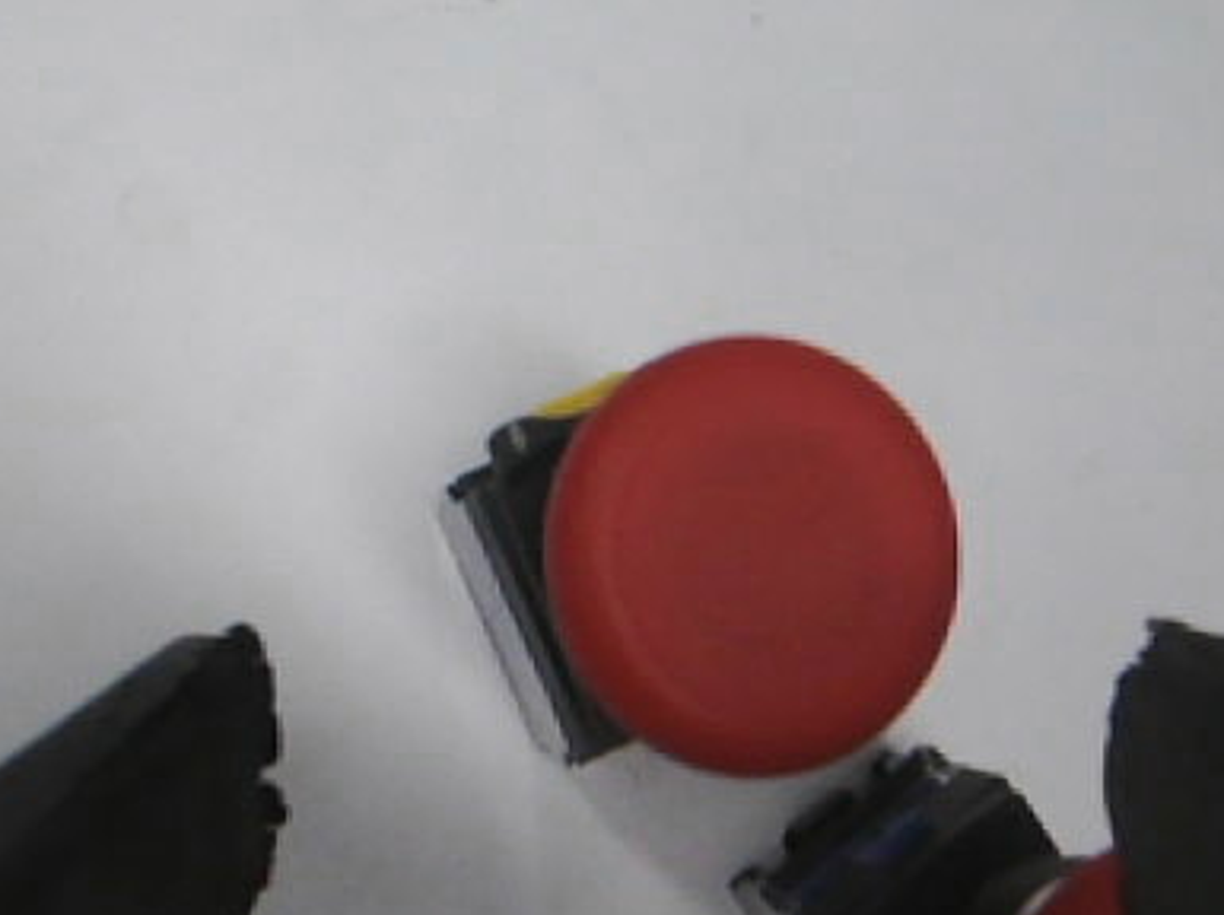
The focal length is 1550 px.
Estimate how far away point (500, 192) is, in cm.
21.5
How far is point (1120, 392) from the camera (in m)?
0.237
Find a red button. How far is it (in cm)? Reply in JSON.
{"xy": [751, 551], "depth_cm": 13.8}
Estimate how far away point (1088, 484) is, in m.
0.233
